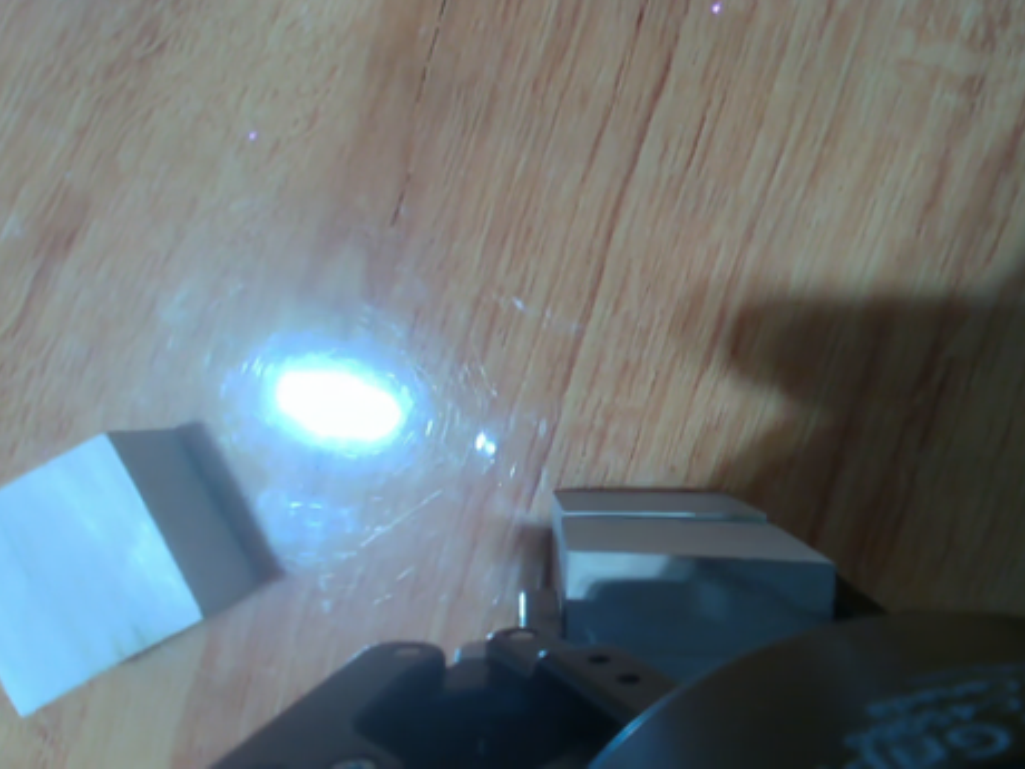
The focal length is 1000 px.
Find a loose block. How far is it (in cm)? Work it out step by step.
Position in the image: (88, 569)
Edge pixels: (41, 466), (141, 650)
Size in pixels = sqrt((141 - 41)**2 + (650 - 466)**2) = 209 px
True size ~ 4.9 cm
Depth = focal length * true size / size in pixels = 1000 * 4.9 / 209 = 23.4 cm
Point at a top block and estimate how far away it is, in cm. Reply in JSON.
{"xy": [691, 558], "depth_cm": 18.6}
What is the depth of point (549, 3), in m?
0.288
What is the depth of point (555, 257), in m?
0.287
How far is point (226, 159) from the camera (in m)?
0.288
